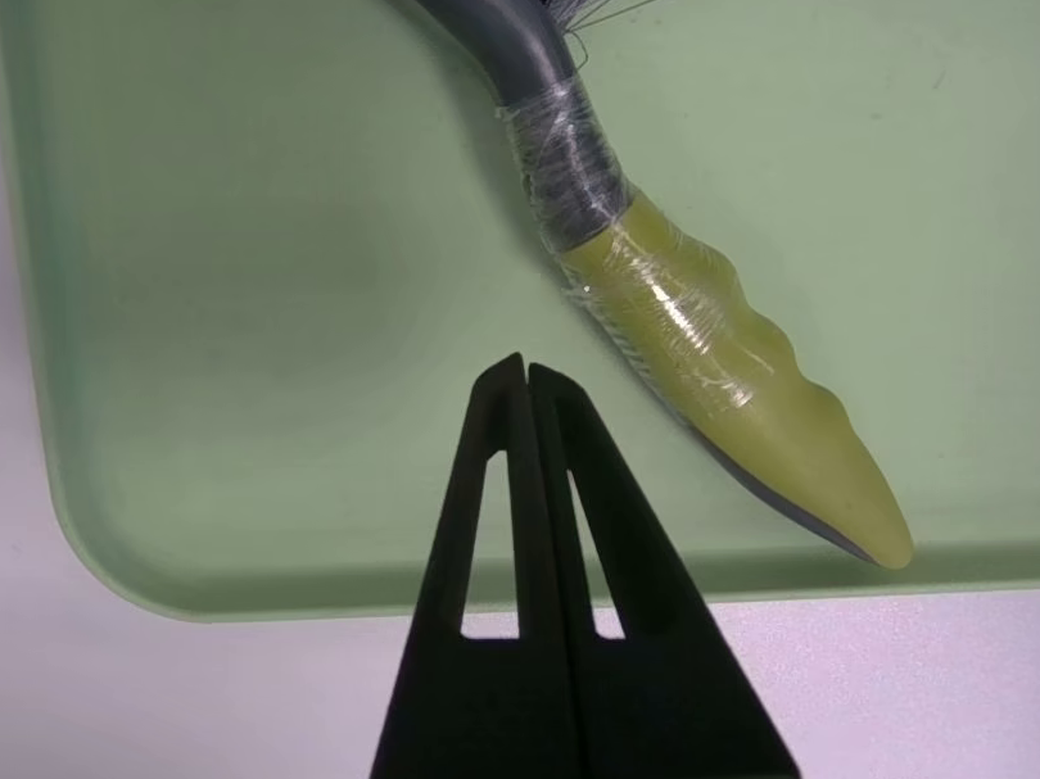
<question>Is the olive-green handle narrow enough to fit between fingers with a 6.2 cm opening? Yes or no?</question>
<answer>Yes</answer>
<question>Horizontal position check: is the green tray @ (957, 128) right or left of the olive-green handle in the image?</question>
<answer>Right</answer>
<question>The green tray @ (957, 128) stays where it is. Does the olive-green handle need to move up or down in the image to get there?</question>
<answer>Up</answer>
